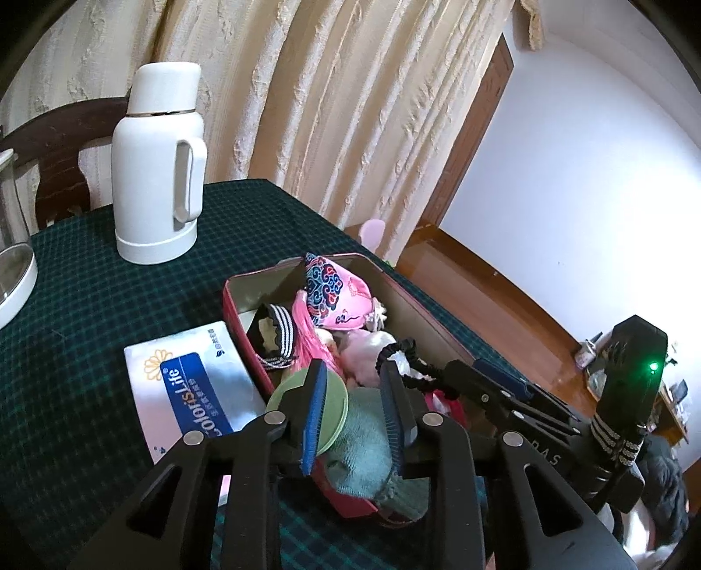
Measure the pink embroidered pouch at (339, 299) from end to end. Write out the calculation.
True size: about 6.6 cm
Opposite edges: (338, 331), (342, 266)
Apparent size = sqrt((342 - 338)^2 + (331 - 266)^2) = 65 px
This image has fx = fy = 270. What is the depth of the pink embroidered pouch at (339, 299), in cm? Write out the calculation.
Depth = focal length * true size / apparent size = 270 * 6.6 / 65 = 27.4 cm
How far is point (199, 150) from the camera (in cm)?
21.1
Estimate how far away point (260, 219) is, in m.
0.428
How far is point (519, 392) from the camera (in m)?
0.182
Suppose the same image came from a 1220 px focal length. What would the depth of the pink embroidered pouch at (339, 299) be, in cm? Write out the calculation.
Depth = focal length * true size / apparent size = 1220 * 6.6 / 65 = 123.9 cm
